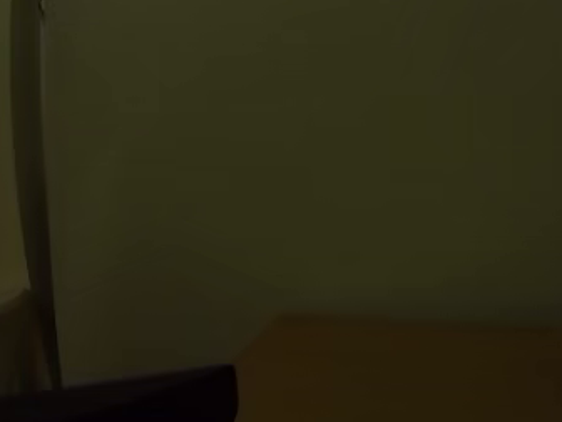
Tell me which of the point at (519, 382) and the point at (280, 164) sits nearer to the lens. Answer: the point at (519, 382)
Can you measure the point at (534, 193) to the point at (519, 382)? Answer: about 21.3 cm
Can you measure the point at (500, 364) to the point at (280, 164)? Answer: about 31.4 cm
Estimate the distance from the camera to the point at (25, 24). Answer: about 75.3 cm
What depth does the camera see the point at (534, 193) at? Answer: about 53.3 cm
Depth-wise, which is further back, the point at (500, 364) or the point at (132, 327)? Answer: the point at (132, 327)
The point at (340, 176) is how far from the point at (132, 327)? Answer: about 35.1 cm
